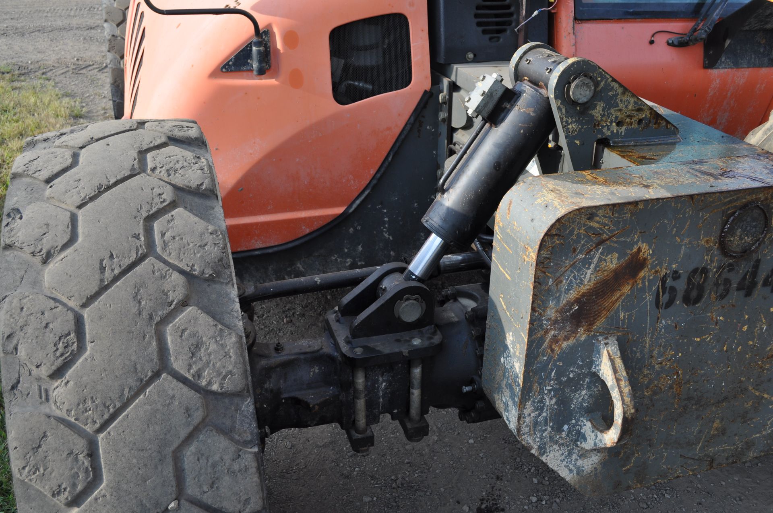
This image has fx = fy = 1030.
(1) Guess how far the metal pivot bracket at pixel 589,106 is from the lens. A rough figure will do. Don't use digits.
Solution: one hundred eighty-one centimetres
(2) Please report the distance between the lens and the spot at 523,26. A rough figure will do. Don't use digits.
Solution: two hundred thirty-five centimetres
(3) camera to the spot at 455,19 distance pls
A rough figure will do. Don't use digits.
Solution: two hundred thirty-two centimetres
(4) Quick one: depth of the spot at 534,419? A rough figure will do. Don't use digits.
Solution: one hundred seventy-seven centimetres
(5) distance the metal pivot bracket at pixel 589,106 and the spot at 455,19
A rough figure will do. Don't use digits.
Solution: sixty-one centimetres
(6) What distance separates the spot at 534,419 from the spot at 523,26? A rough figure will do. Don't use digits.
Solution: one hundred centimetres
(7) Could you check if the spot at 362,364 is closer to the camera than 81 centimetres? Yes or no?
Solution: no
